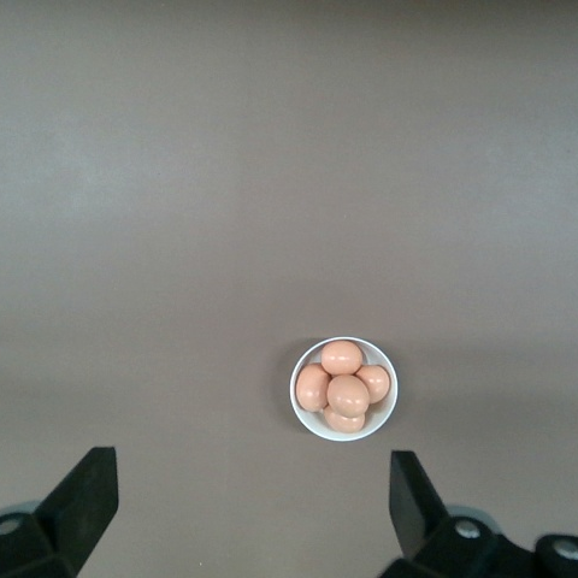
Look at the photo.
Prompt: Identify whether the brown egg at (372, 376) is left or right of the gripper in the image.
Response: right

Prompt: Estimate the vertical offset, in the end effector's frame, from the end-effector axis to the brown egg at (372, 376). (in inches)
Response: down: 3.0 inches

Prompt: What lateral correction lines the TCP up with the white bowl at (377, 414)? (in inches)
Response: right: 4.6 inches

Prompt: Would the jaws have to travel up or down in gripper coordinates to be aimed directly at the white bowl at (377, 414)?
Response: down

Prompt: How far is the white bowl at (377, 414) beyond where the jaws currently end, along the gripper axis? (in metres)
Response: roughly 0.354 metres

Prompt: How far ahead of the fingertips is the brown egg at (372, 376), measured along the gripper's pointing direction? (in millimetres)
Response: roughly 349 millimetres

